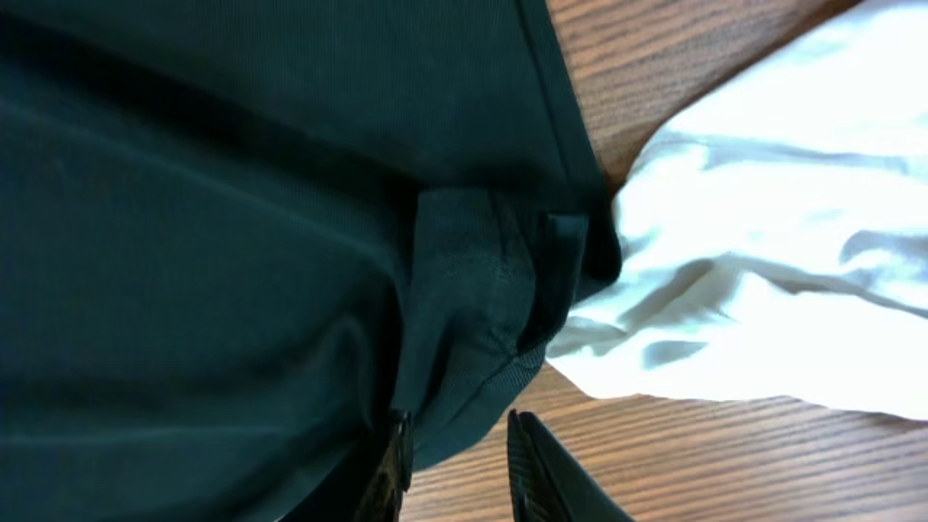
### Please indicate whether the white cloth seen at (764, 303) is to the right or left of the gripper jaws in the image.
right

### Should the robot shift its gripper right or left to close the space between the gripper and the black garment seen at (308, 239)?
left

